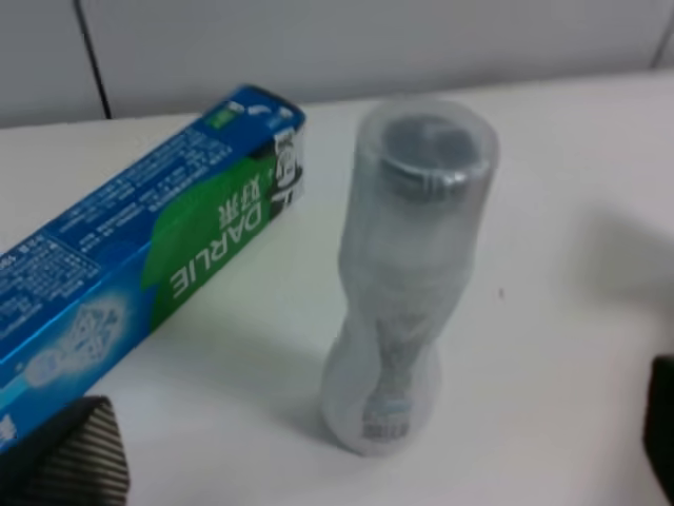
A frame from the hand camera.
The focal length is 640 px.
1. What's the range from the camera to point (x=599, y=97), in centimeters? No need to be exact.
57 cm
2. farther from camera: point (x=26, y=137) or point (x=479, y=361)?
Point (x=26, y=137)
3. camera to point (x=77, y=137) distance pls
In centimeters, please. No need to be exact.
47 cm
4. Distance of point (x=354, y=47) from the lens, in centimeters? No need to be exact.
53 cm
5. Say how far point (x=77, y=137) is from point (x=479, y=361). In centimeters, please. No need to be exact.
32 cm
